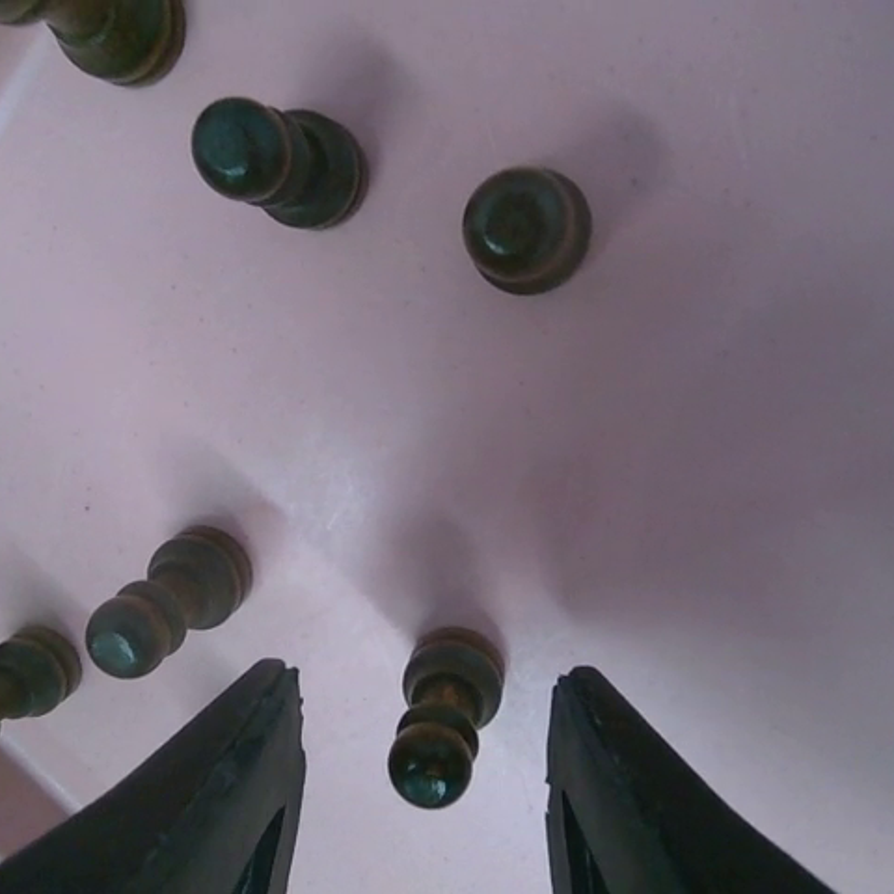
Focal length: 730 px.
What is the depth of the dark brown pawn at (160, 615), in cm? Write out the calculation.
Actual span ≈ 2.8 cm
Opposite edges: (105, 671), (235, 540)
Span in the image = √((235 - 105)² + (671 - 540)²) = 185 px
Depth = focal length × actual span / span in the image = 730 × 2.8 / 185 = 11.0 cm
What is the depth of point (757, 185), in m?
0.091
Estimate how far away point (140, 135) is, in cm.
10.6
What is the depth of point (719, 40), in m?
0.088
